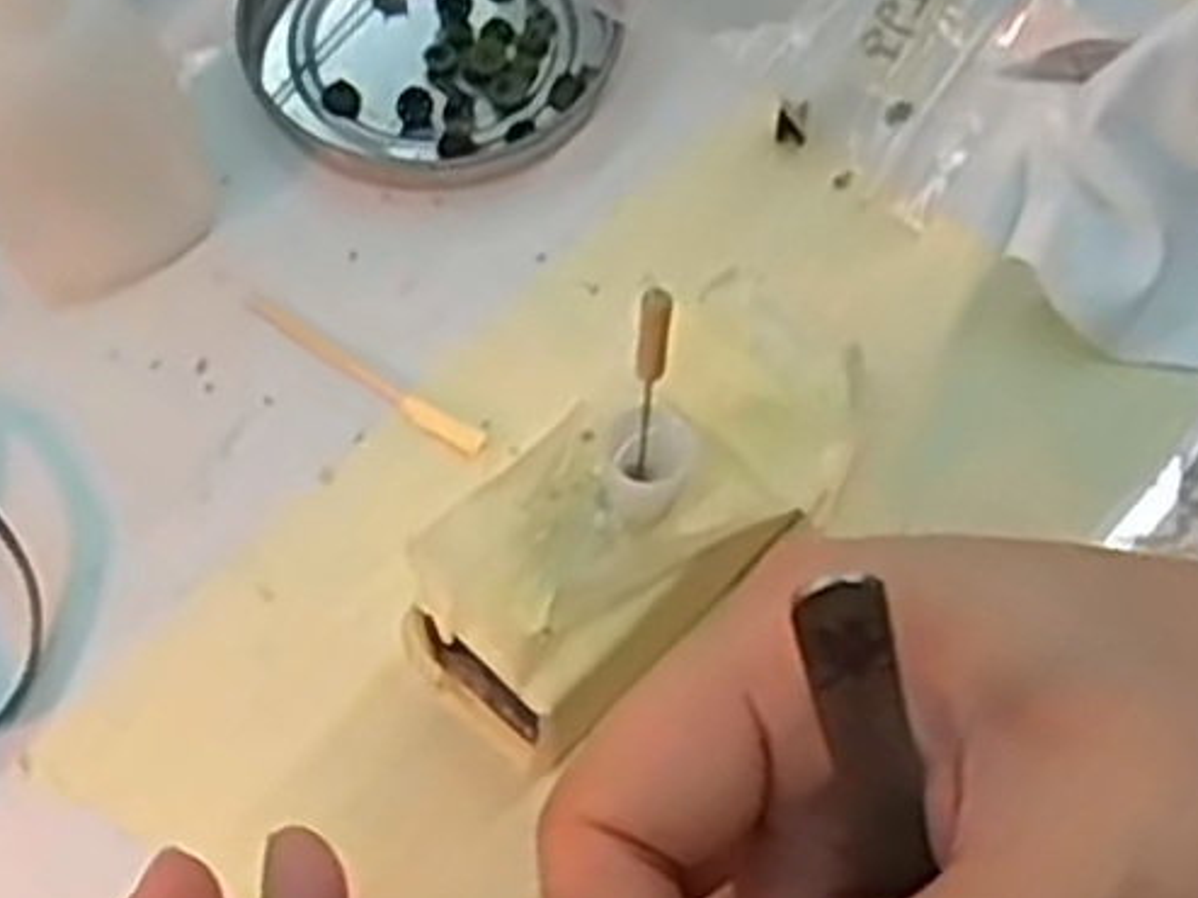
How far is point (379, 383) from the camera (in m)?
0.313
